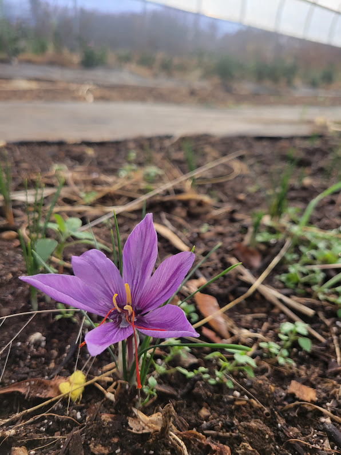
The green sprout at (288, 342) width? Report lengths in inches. Around 0.7 inches.
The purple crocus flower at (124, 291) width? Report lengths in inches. Around 2.3 inches.
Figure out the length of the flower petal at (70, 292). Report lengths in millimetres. Around 35 millimetres.
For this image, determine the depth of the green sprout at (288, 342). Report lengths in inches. Around 10.2 inches.
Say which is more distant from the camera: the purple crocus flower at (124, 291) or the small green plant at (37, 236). The small green plant.
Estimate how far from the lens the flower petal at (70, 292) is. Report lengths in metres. Around 0.189 metres.
